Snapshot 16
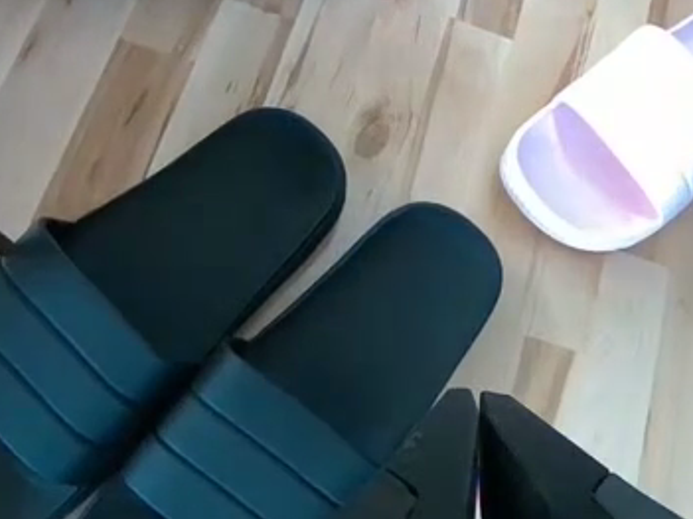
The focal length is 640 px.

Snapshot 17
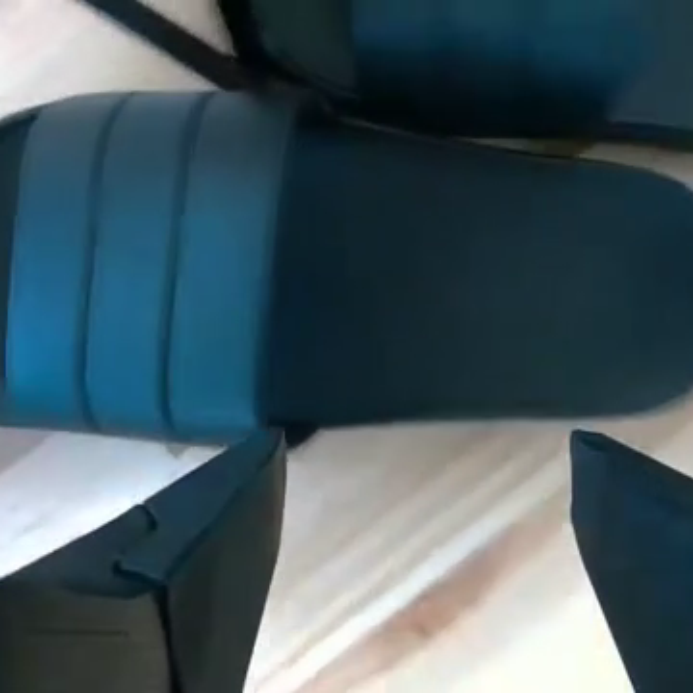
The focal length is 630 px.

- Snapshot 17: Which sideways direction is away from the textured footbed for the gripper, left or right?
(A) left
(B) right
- A
